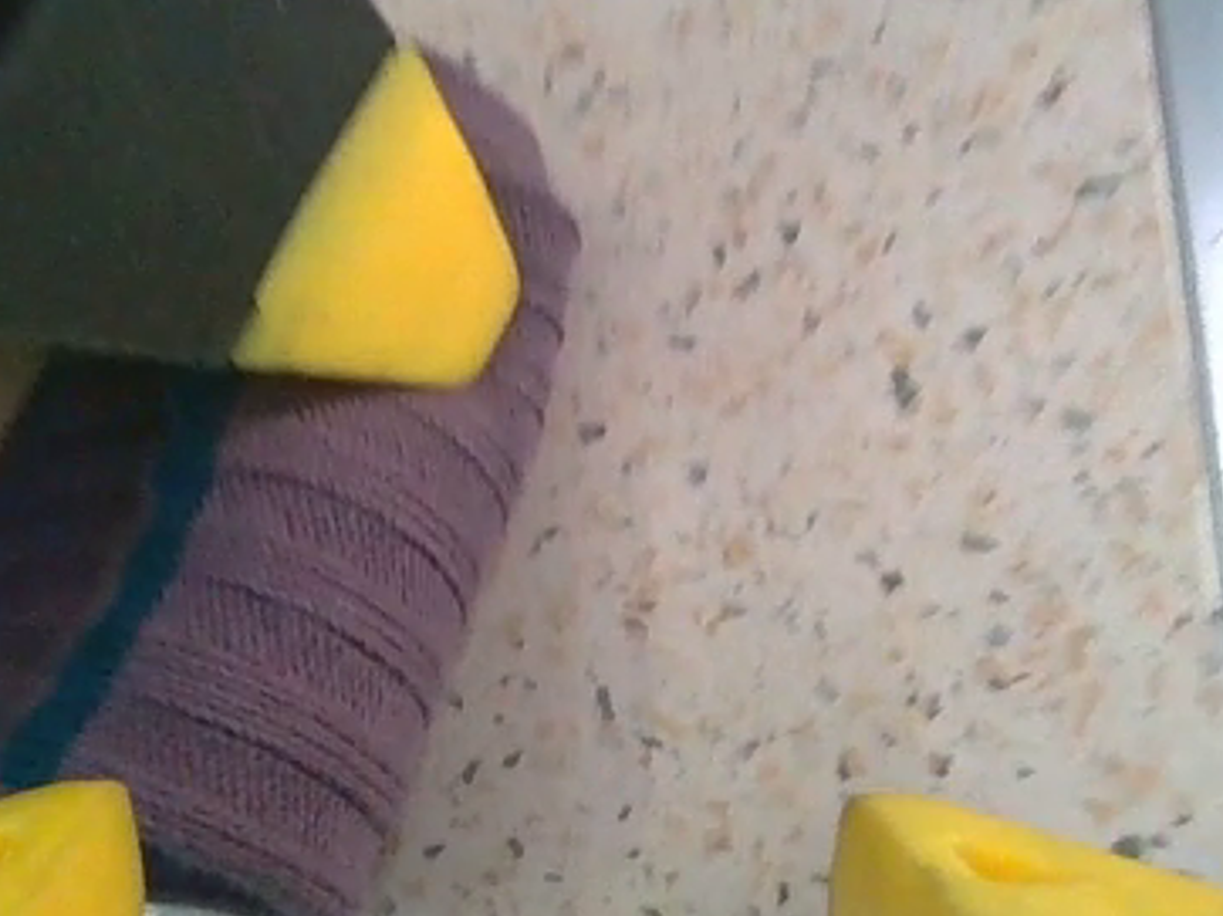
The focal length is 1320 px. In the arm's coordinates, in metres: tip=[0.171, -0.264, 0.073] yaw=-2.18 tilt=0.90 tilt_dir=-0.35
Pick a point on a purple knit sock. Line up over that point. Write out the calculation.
Purple knit sock: at (204, 583)
Where the gripper would land: (649, 885)
Gap right in the image ≈ -0.037 m
Gap up in the image ≈ 0.028 m
Image right, in the arm's axes = (cos(yaw), sin(yaw)) = (cos(-2.18), sin(-2.18)) = (-0.572, -0.820)
Image up, in the arm's axes = (-sin(yaw), cos(yaw)) = (0.820, -0.572)
Move = gap right · image right + gap up · image up = -0.037 · (-0.572, -0.820) + 0.028 · (0.820, -0.572) = (0.044, 0.014) m
Target = tip + move = (0.171, -0.264) + (0.044, 0.014) = (0.215, -0.250) m
Distance to move = √(0.044² + 0.014²) = 0.046 m
Lined up already (within 0.02 m)? 0.046 ≥ 0.02, so no
